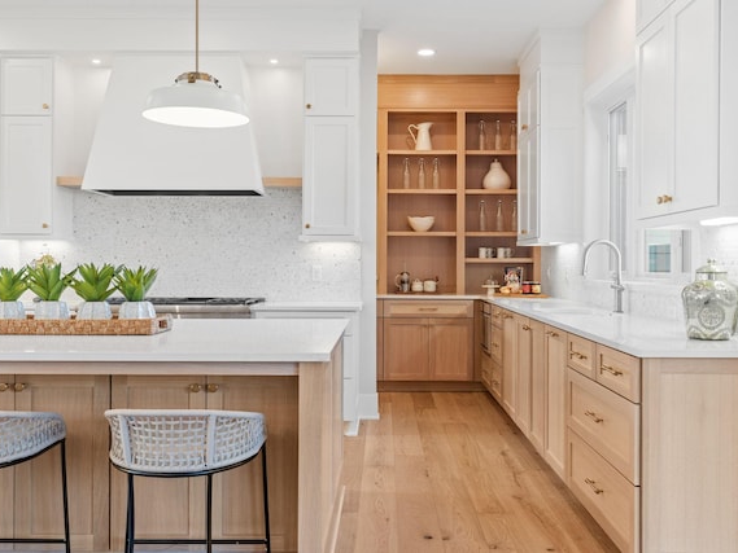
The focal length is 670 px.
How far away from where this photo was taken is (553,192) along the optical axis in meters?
4.91

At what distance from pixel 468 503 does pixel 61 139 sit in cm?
367

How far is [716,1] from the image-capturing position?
238cm

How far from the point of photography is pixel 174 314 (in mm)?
4410

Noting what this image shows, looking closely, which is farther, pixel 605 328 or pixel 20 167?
pixel 20 167

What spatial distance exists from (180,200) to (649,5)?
3.39 m

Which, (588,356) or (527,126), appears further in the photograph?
(527,126)

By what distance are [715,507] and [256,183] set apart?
3273 millimetres

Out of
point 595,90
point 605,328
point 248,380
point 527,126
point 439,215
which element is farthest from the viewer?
point 439,215

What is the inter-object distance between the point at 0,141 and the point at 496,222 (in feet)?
13.7

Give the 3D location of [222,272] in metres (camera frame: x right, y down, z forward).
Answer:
(-1.09, -0.03, 5.00)

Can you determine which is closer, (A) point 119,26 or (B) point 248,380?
(B) point 248,380

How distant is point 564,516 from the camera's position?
305cm

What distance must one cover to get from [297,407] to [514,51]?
401 centimetres

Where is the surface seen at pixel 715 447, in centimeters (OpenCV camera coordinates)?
(119, 59, 228)

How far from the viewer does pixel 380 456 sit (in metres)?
3.98

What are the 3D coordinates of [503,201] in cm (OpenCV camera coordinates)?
(129, -72, 640)

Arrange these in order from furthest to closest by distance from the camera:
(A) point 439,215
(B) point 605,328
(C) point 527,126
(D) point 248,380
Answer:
(A) point 439,215, (C) point 527,126, (B) point 605,328, (D) point 248,380

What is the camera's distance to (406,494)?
3.34 m

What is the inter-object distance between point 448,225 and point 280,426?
14.2 ft

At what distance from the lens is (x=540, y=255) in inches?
241

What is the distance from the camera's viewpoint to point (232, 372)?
219 centimetres

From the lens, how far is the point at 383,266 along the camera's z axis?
6261 mm
